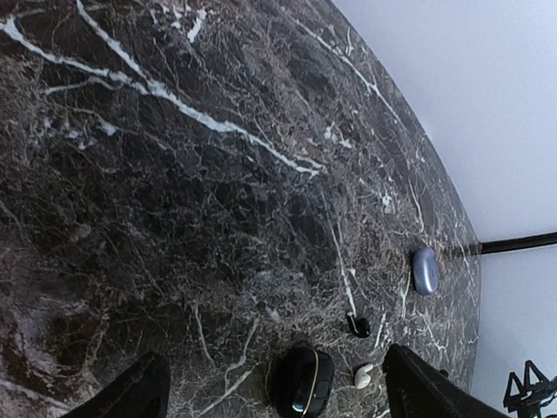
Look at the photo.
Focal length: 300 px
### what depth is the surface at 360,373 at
Estimated at 0.235 m.

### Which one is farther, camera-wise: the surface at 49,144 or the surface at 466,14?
Farther: the surface at 466,14

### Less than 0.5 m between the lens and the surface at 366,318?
Yes.

